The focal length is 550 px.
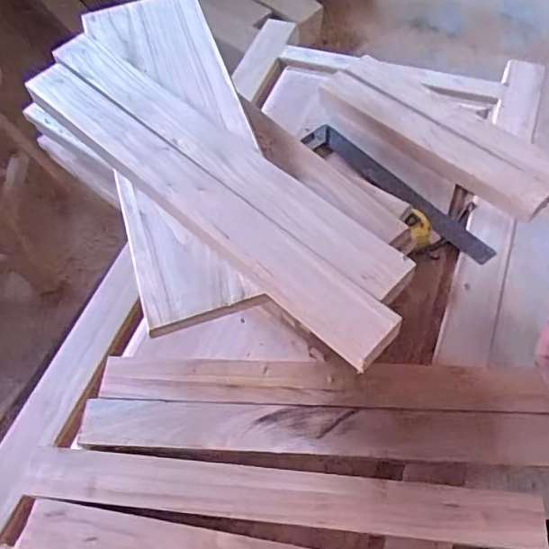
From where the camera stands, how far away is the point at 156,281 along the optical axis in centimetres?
49.4

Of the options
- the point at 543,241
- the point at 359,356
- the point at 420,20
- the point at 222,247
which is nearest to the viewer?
the point at 359,356

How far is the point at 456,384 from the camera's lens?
562 mm

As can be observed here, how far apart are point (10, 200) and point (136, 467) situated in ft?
3.09

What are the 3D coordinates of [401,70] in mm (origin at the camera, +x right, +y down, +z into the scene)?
(190, -304, 827)

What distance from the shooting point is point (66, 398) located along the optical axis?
623mm

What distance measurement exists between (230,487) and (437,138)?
50.0 centimetres

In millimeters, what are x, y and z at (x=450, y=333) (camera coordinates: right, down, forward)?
(200, 67, 631)

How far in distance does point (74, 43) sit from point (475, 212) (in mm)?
529

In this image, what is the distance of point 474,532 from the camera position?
48.7 cm

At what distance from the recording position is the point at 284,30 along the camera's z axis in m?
0.90

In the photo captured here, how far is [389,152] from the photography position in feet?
2.50

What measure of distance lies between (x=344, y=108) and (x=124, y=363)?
18.43 inches

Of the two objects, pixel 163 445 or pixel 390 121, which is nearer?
pixel 163 445

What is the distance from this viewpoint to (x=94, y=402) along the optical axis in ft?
1.87

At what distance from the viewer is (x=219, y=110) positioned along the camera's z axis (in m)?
0.59

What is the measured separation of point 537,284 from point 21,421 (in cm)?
129.9

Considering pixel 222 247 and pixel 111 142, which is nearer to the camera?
pixel 222 247

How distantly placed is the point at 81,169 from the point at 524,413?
1.915 ft

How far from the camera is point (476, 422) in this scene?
1.776ft

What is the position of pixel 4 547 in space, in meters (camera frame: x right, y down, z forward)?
(-0.248, 0.250, 0.508)

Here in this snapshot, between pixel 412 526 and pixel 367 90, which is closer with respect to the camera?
pixel 412 526

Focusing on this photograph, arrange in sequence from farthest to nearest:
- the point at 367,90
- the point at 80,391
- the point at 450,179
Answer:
1. the point at 367,90
2. the point at 450,179
3. the point at 80,391
